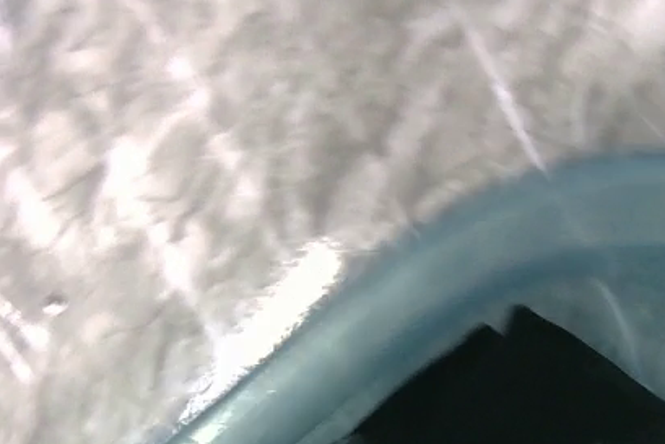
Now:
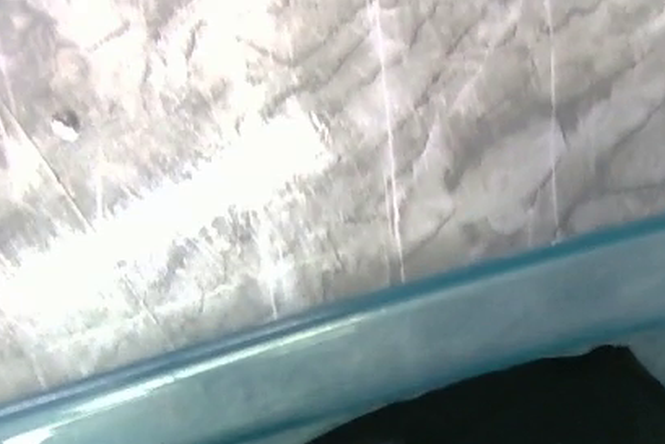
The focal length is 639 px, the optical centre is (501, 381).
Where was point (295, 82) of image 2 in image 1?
[183, 210]
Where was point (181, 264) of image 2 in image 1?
[161, 367]
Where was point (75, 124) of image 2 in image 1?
[60, 301]
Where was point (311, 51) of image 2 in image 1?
[185, 184]
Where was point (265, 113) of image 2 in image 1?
[173, 239]
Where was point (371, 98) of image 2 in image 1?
[237, 197]
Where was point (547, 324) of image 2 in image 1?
[434, 300]
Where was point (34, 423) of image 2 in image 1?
out of view
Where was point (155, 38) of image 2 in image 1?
[85, 223]
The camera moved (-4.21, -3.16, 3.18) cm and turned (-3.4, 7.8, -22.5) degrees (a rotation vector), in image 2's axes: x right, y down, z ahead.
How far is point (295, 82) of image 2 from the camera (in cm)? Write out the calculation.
Same point in image 1: (183, 210)
Lens distortion: small
Without the rotation = (183, 210) rotated by (3.4, -7.8, 22.5) degrees = (169, 17)
Parallax in x = 169 - 295 = -126 px
Pixels from centre = 169 - 501 = -332 px
Depth = (focal length · move right - pixels from centre · move ahead) / parallax = (639 · (-4.21) - (-332) · 3.18) / (-126) = (-2690.19 - (-1055.76)) / (-126) = -1634.43 / (-126) = 13.0 cm
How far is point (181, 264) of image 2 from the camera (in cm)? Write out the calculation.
Same point in image 1: (161, 367)
Lens distortion: small
Without the rotation = (161, 367) rotated by (3.4, -7.8, 22.5) degrees = (81, 167)
Parallax in x = 81 - 181 = -100 px
Pixels from centre = 81 - 501 = -420 px
Depth = (focal length · move right - pixels from centre · move ahead) / parallax = (639 · (-4.21) - (-420) · 3.18) / (-100) = (-2690.19 - (-1335.6)) / (-100) = -1354.59 / (-100) = 13.5 cm
